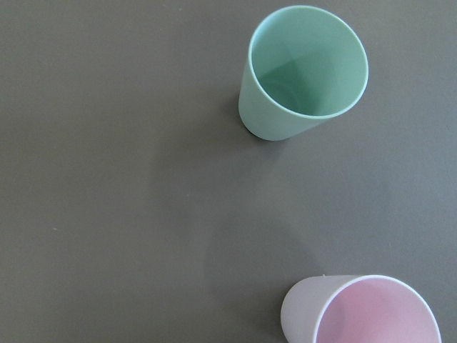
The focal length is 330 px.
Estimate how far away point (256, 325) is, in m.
0.247
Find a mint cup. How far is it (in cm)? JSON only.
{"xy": [305, 75], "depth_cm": 26.2}
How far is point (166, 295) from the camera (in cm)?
24.0
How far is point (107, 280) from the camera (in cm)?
23.5
